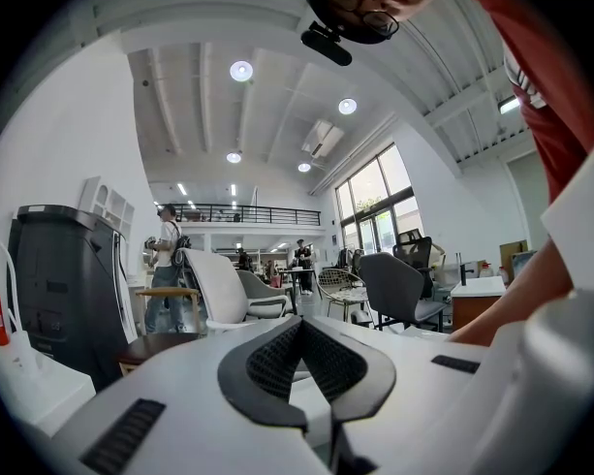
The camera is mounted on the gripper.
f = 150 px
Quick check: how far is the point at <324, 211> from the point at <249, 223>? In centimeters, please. 324.2 cm
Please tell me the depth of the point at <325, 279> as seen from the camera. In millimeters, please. Roughly 4216 mm from the viewpoint.
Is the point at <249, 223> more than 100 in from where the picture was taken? Yes
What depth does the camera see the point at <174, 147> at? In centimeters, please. It's about 416.7 cm away.
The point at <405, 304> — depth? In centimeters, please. 65.2 cm, roughly.
